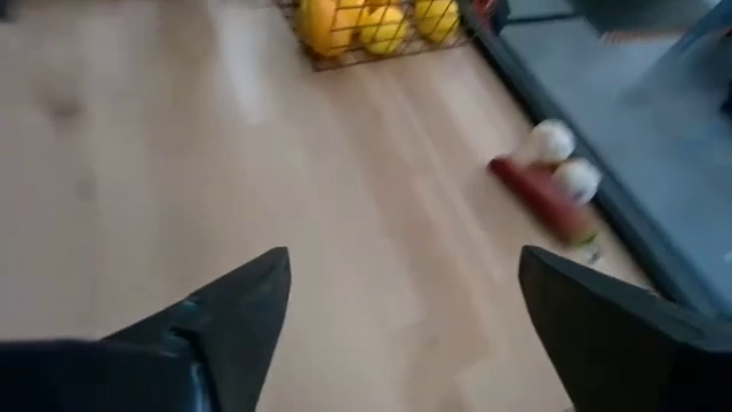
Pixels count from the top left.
From the wrist cam's point of view, where is the lemon basket located at <351, 32> relative to the gripper's aim, horizontally and vertically, in cm?
Left: 2.7 centimeters / up: 9.2 centimeters
How far forward along the tool axis does the lemon basket located at <351, 32> sit relative to the gripper's fingertips, in cm?
38.0 centimeters
